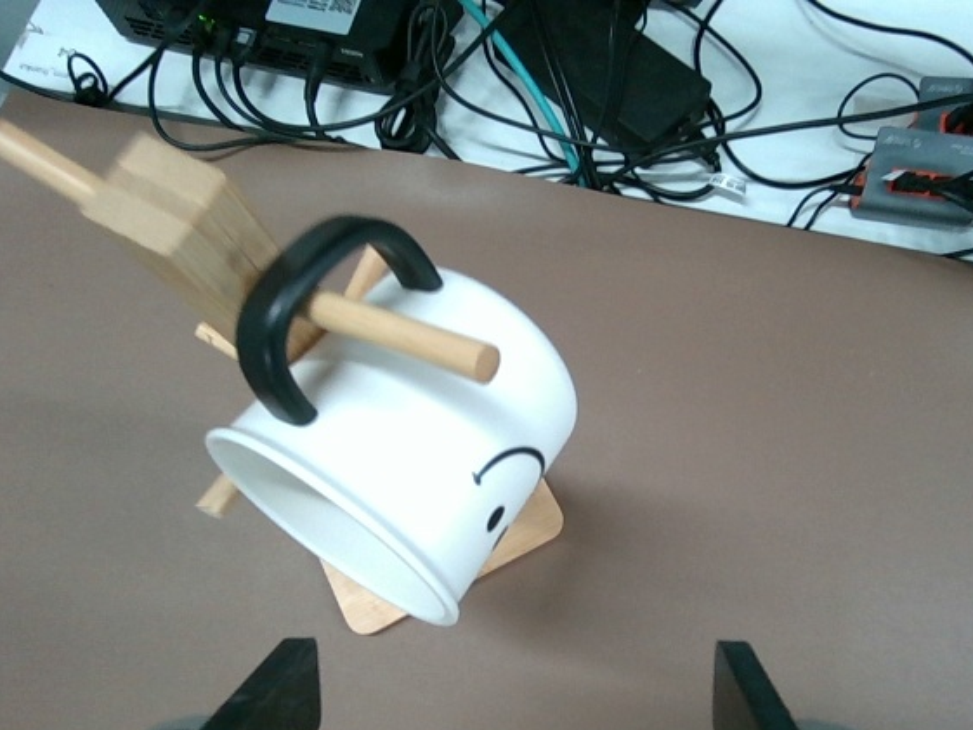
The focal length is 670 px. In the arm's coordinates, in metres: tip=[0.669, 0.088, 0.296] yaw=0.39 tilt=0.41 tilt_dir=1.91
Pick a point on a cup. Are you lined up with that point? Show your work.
Cup: pixel (420, 460)
Spot straight below the gripper: (538, 658)
Gap right in the image ≈ -0.027 m
Gap up in the image ≈ 0.058 m
Image right, in the arm's axes = (cos(yaw), sin(yaw)) = (cos(0.39), sin(0.39)) = (0.925, 0.380)
Image up, in the arm's axes = (-sin(yaw), cos(yaw)) = (-0.380, 0.925)
Move = gap right × image right + gap up × image up = -0.027 × (0.925, 0.380) + 0.058 × (-0.380, 0.925) = (-0.047, 0.043) m
Goal = tip + move = (0.669, 0.088) + (-0.047, 0.043) = (0.622, 0.131) m
Length of the move = √((-0.047)² + 0.043²) = 0.064 m
Lined up (within 0.02 m)? 0.064 ≥ 0.02, so no
